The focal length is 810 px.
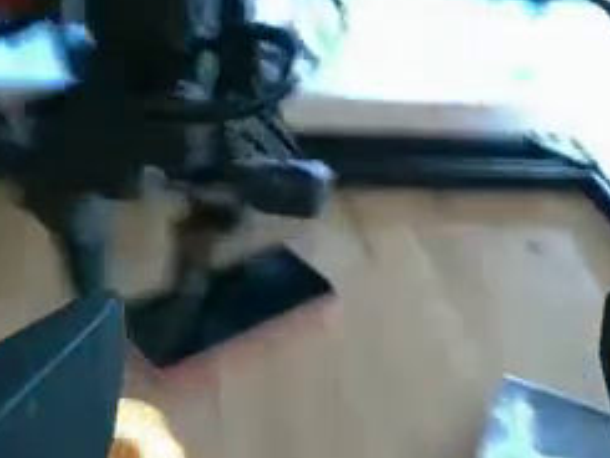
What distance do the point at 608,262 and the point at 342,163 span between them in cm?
24.3

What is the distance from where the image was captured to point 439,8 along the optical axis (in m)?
3.27

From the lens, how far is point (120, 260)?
0.59 meters

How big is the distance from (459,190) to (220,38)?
0.42 meters

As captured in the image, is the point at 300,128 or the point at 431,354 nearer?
the point at 431,354

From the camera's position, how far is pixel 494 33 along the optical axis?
3124 mm

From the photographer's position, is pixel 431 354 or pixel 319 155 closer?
pixel 431 354

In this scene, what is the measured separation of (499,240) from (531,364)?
152 mm

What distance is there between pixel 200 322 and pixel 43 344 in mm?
463

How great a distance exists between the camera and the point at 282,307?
567mm

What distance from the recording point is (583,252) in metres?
0.68

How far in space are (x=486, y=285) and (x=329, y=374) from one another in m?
0.17

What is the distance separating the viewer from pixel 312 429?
19.15 inches

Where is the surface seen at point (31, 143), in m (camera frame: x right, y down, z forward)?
(-0.126, -0.040, 0.368)

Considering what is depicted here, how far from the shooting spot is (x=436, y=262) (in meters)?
0.64

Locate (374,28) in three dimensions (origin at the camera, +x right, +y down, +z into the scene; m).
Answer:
(0.261, -0.750, 2.986)

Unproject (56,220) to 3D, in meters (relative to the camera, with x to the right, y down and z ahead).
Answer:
(-0.118, -0.004, 0.381)

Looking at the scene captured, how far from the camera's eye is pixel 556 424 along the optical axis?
0.49 metres

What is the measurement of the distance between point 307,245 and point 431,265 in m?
0.10

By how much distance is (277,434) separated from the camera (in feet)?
1.57
